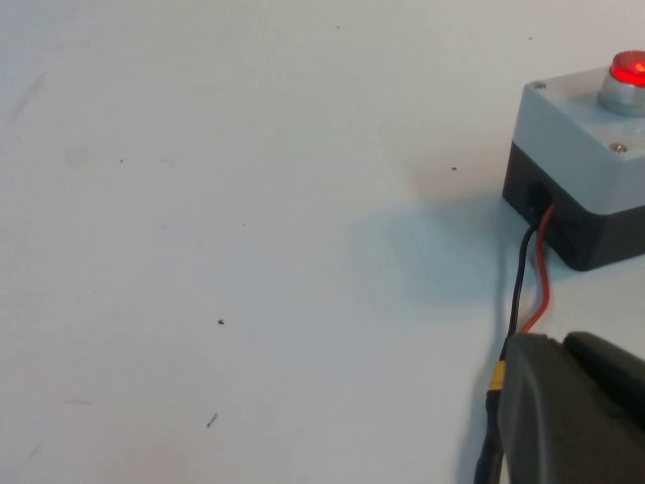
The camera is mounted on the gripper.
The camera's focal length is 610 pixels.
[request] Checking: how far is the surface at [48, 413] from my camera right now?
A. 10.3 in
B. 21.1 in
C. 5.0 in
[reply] A
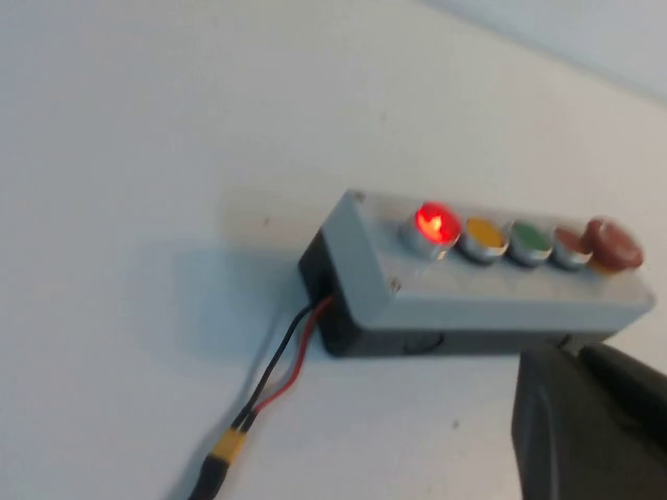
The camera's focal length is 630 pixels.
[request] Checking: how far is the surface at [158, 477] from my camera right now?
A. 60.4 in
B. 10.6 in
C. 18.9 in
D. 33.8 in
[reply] B
